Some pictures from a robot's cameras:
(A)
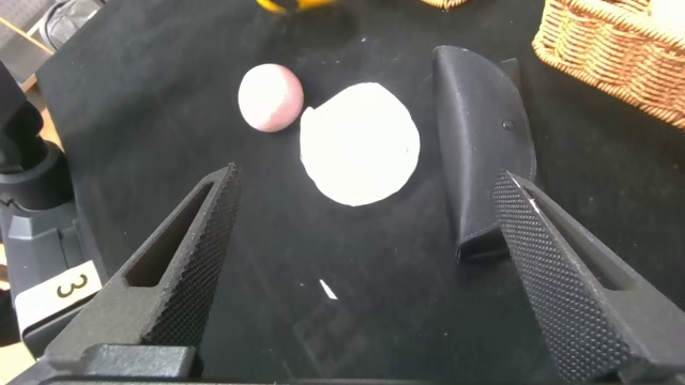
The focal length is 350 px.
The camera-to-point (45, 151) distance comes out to 18.3 inches.
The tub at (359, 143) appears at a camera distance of 11.5 inches.
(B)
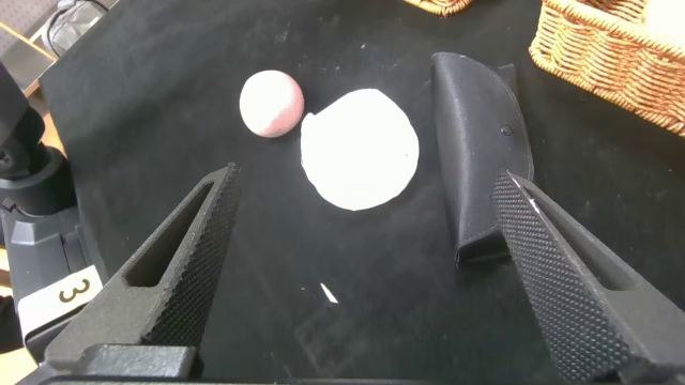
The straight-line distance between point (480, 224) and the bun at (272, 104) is 8.8 inches.
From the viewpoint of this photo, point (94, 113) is 20.6 inches away.
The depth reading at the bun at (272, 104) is 13.6 inches.
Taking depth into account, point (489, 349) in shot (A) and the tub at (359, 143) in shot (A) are 7.1 inches apart.
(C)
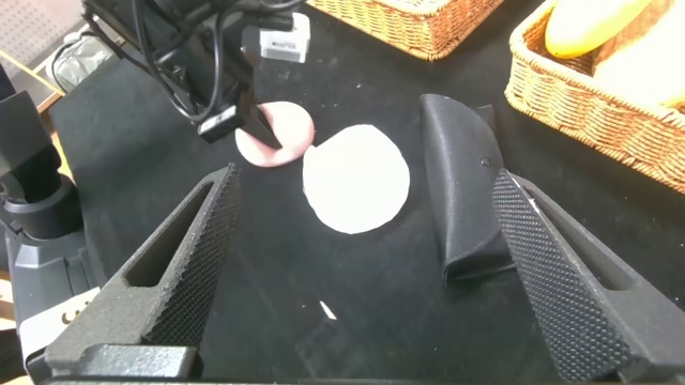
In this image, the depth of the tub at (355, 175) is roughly 13.0 inches.
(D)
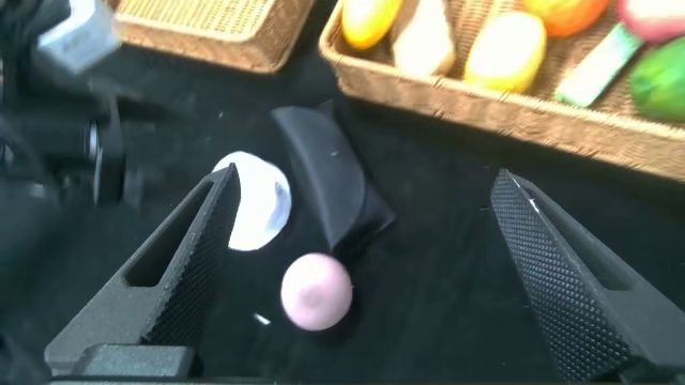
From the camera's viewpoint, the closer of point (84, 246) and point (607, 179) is point (607, 179).
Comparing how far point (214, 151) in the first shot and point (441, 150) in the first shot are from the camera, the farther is point (214, 151) in the first shot.
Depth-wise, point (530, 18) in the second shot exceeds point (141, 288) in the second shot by 9.5 inches.
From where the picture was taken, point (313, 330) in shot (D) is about 13.5 inches away.
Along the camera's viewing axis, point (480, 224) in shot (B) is 9.3 inches out.
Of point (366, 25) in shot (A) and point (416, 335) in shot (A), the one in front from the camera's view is point (416, 335) in shot (A).
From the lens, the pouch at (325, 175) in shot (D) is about 13.6 inches away.
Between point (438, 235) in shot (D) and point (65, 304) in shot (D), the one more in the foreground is point (438, 235) in shot (D).
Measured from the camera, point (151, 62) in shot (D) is 21.1 inches away.
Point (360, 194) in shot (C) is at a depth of 12.9 inches.
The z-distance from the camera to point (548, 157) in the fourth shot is 12.5 inches.
